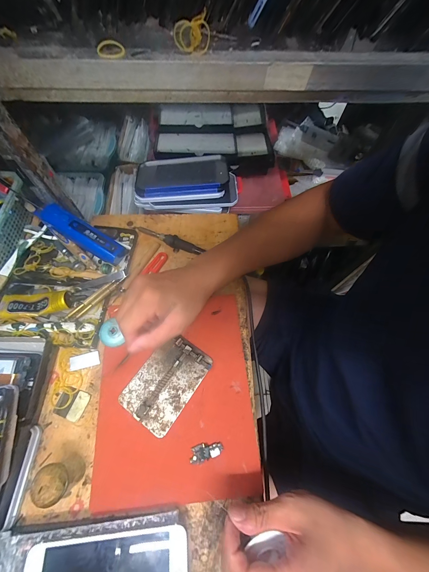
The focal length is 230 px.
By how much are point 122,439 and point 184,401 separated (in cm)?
8.8

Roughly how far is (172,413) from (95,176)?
63.1 cm

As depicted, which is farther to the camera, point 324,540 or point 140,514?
point 140,514

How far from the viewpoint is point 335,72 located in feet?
0.81

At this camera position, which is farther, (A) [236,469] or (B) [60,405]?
(B) [60,405]

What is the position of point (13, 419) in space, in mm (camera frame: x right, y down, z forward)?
(-234, 155, 268)

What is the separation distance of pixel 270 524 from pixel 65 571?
0.669 feet

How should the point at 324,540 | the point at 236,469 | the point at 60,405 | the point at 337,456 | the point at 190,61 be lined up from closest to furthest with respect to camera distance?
the point at 324,540
the point at 190,61
the point at 236,469
the point at 60,405
the point at 337,456

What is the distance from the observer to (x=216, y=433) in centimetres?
29.7

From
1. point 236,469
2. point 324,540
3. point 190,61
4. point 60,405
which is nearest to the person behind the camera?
point 324,540

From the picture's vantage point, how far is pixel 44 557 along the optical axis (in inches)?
8.88

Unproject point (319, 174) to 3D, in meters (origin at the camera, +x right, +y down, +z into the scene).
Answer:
(0.250, -0.265, 0.546)

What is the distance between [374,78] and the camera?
248 millimetres

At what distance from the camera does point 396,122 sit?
1.686ft

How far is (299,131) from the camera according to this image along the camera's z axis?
23.90 inches

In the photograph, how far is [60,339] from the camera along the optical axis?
334 mm

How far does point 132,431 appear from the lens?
295mm

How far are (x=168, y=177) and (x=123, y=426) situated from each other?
0.41m

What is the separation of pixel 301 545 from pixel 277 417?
0.28m

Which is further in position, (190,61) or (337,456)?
(337,456)

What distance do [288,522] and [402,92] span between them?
1.556ft

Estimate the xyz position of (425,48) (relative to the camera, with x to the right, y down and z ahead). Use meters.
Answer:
(0.226, -0.254, 0.246)

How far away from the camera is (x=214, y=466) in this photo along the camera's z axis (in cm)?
28.1
